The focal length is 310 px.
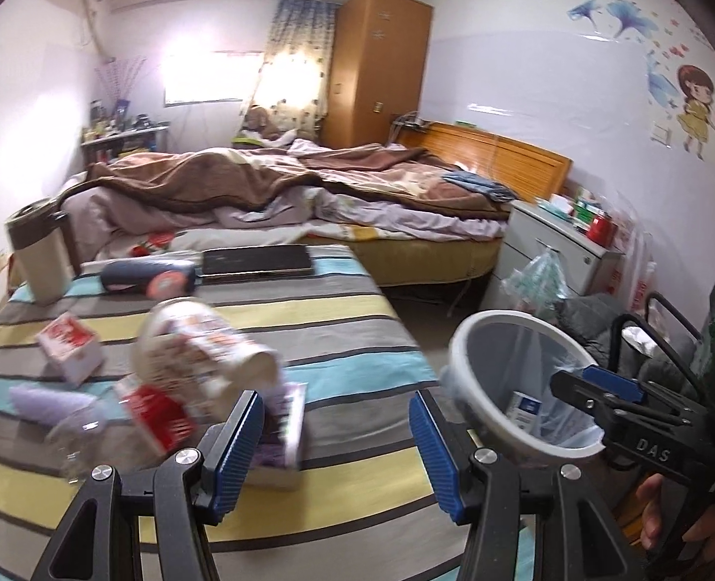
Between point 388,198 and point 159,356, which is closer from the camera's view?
point 159,356

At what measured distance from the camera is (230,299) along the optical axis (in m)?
0.341

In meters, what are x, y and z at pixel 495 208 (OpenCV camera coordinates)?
(0.541, -0.327, 1.098)

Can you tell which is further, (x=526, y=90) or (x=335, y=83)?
(x=335, y=83)

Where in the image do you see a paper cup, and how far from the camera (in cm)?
[201, 351], 13.9 cm

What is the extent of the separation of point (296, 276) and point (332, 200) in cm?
58.8

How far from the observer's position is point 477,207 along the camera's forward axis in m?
1.087

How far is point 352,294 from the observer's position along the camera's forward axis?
38.5 cm

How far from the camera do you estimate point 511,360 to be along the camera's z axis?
413 millimetres

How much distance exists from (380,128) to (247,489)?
7.921 ft

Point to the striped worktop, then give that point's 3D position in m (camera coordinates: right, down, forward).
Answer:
[352,315], at (-0.006, 0.028, 0.346)

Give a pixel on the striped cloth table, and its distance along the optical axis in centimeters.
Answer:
(352,366), 27.6 centimeters

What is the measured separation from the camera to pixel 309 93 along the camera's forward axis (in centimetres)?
240.1

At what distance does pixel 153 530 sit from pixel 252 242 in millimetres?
725

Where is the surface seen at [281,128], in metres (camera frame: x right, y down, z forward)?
(-0.672, -1.510, 2.499)

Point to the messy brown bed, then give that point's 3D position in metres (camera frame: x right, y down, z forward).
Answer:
[252,175], at (-0.345, -0.394, 0.945)

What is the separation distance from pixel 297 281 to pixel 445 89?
2184mm

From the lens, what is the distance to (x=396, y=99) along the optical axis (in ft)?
6.731

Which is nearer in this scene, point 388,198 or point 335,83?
point 388,198

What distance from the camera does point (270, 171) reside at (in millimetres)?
958

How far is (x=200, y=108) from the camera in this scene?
2154 mm
